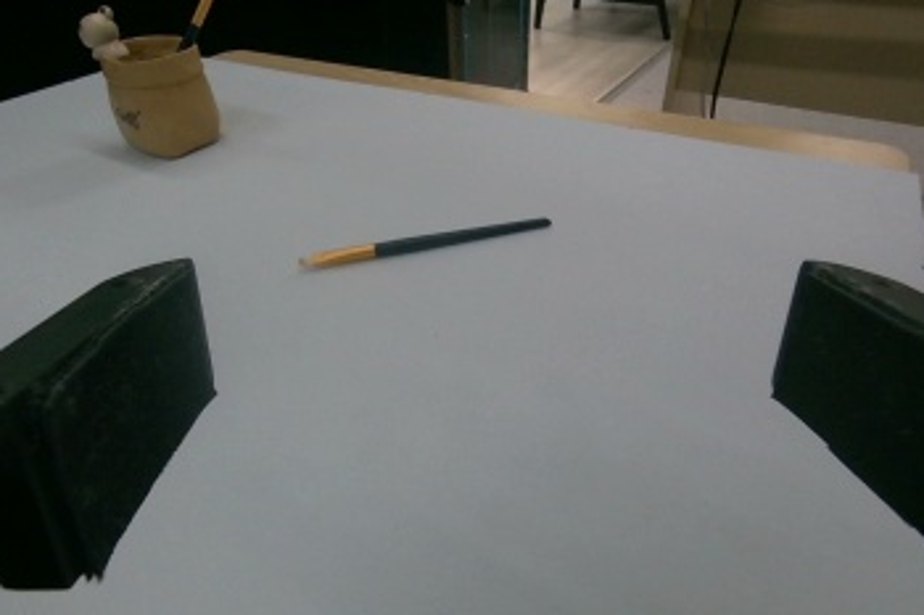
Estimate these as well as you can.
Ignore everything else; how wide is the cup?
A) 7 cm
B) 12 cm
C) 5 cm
A)
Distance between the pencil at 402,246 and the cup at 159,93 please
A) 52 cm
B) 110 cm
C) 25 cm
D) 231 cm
C)
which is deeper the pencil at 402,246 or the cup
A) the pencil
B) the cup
B)
